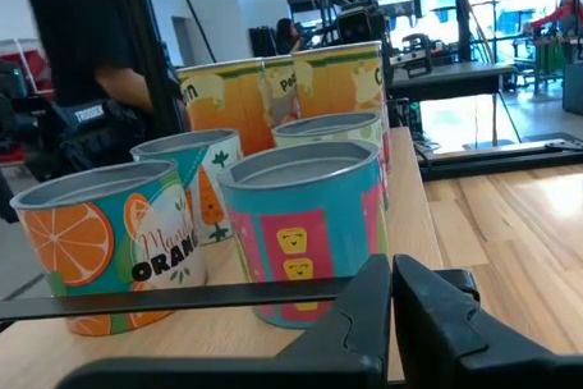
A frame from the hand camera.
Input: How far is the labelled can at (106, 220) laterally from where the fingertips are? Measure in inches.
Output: Roughly 4.3 inches to the left.
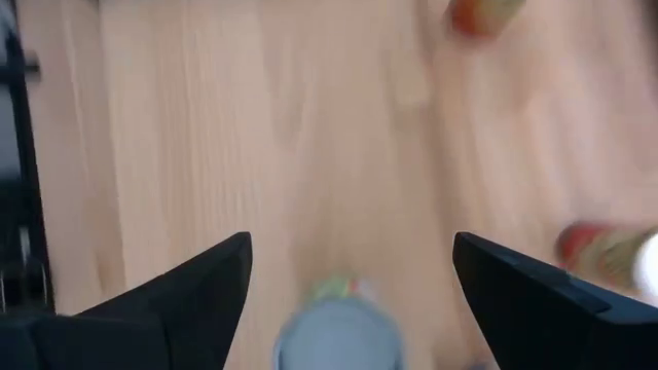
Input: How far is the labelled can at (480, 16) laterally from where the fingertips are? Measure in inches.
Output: Roughly 5.5 inches to the right.
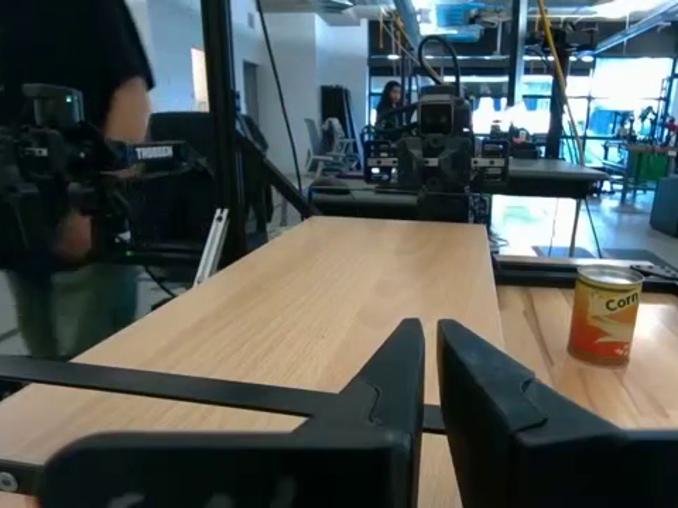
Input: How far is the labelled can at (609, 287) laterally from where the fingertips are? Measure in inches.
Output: Roughly 8.5 inches to the right.
